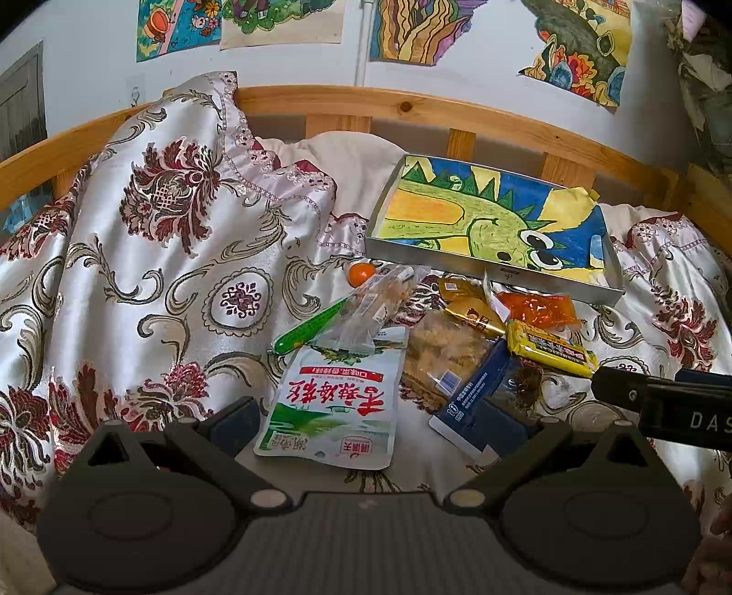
How far does point 619,312 lie from the point of view of this shot?
Options: 0.356m | 0.165m | 0.035m | 0.076m

0.356m

How far does point 653,290 lie from the point of view of this shot?
Options: 0.345m | 0.222m

0.345m

How far does point 488,370 lie from the point of view of this shot?
Options: 0.790m | 0.280m | 0.470m

0.280m

How far does point 346,77 lie from the point of view of this shot?
Options: 0.208m | 0.131m | 0.331m | 0.527m

0.527m

How far does point 174,190 lie from the point of view of this shot?
Options: 0.680m | 0.323m

0.323m

How far does point 614,134 lie from the point of view of this shot?
Options: 0.242m | 0.347m | 0.169m | 0.498m

0.498m

Please verify whether the lens is less than 0.2m from point 518,269.
Options: Yes | No

No

Quick check: how far is point 614,134 from point 653,290?
Options: 0.404m | 1.910m | 0.879m | 4.154m

0.404m

